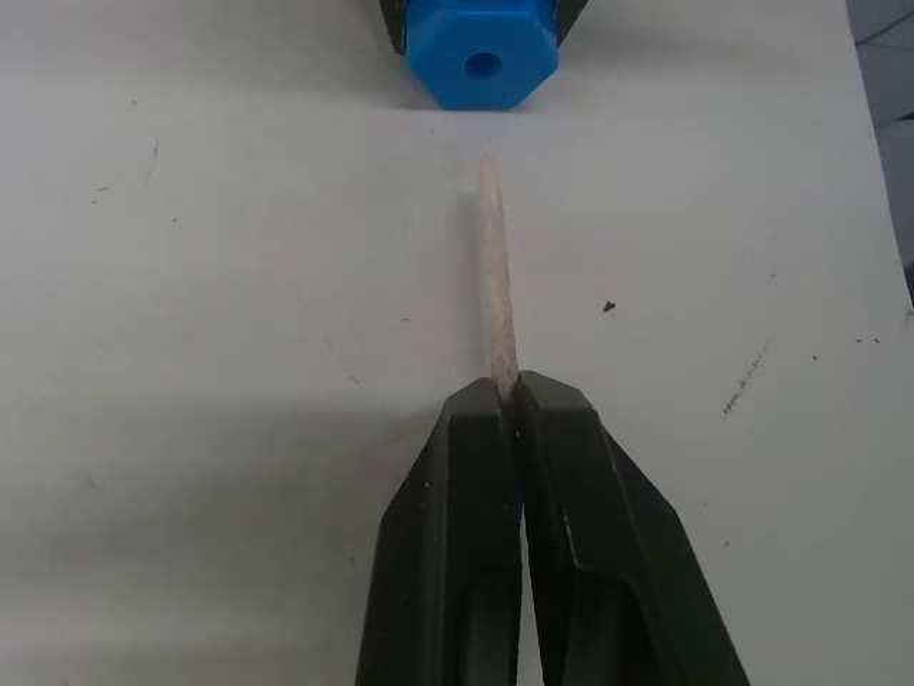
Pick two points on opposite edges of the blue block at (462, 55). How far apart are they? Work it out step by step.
True size ≈ 3.0 cm
Edge pixels: (406, 55), (557, 55)
Size in the image = 557 - 406 = 151 px
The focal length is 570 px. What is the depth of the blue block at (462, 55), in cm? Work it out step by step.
Distance = focal length · true size / size in the image = 570 · 3.0 / 151 = 11.3 cm
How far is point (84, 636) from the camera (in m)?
0.095
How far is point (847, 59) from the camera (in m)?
0.145
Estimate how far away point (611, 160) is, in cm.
12.7
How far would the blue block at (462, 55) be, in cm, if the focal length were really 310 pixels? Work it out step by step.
Distance = focal length · true size / size in the image = 310 · 3.0 / 151 = 6.2 cm
